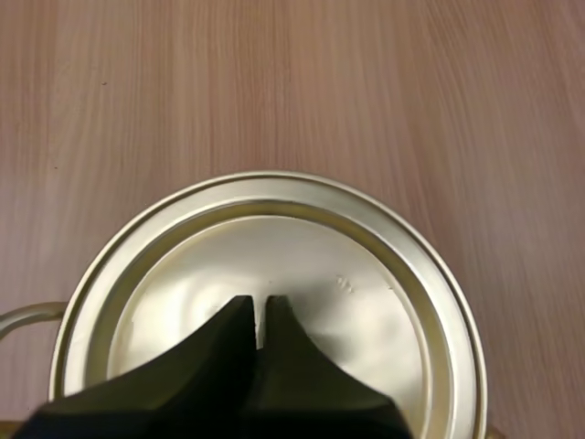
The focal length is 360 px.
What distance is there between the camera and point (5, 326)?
0.21 m

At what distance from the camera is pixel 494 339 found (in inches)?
8.46

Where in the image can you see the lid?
(366, 274)

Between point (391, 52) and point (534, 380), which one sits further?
point (391, 52)

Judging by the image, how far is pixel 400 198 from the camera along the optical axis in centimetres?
23.2

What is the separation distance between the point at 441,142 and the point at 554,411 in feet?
0.58

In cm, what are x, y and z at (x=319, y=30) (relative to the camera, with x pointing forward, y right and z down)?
(25.5, 1.5, -13.6)

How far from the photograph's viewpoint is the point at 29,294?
8.67 inches

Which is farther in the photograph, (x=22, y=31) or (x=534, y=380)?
(x=22, y=31)

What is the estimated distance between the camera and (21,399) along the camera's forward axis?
0.684 ft

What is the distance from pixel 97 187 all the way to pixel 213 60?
0.12 meters

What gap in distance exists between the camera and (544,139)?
0.787ft

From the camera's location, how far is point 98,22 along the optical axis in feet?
0.84

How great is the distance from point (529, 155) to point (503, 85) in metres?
0.05

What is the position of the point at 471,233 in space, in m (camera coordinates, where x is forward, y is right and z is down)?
(0.227, 0.111, 0.010)

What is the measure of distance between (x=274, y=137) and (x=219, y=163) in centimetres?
4.0

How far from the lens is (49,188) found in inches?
9.18
